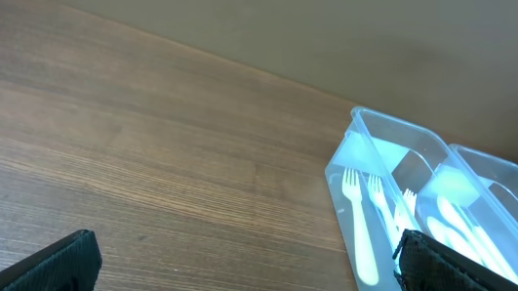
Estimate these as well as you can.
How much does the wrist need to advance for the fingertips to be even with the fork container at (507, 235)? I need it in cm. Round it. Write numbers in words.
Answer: twenty centimetres
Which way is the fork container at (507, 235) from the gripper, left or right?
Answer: right
